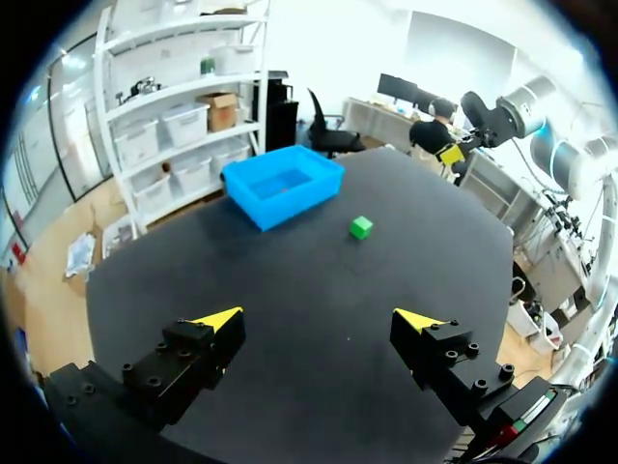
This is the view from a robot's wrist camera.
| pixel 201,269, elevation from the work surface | 0 mm |
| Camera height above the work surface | 282 mm |
